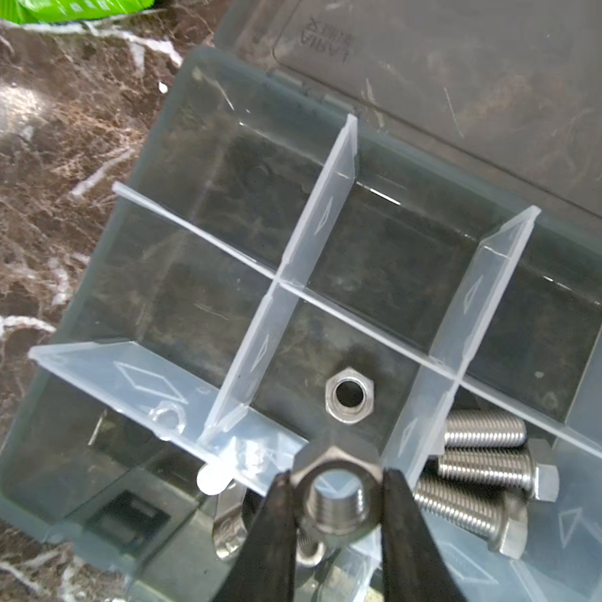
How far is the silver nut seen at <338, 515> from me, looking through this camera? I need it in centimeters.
9 cm
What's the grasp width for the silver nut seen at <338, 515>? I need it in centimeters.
2 cm
